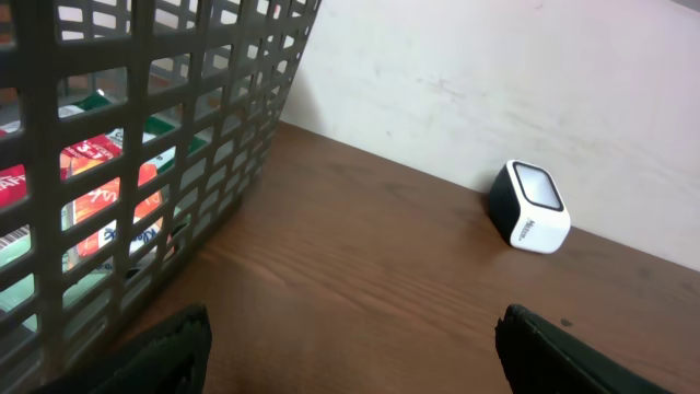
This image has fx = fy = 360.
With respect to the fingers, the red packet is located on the left.
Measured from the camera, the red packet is 28.3 centimetres away.
